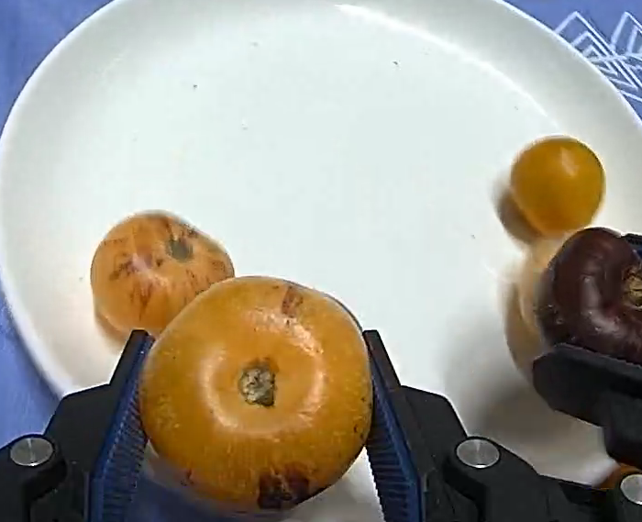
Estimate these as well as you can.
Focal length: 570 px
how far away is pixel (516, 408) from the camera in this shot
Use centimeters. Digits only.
17.2
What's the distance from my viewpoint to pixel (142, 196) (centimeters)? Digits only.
19.6
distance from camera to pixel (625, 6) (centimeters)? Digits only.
35.2
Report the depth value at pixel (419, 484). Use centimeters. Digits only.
7.8
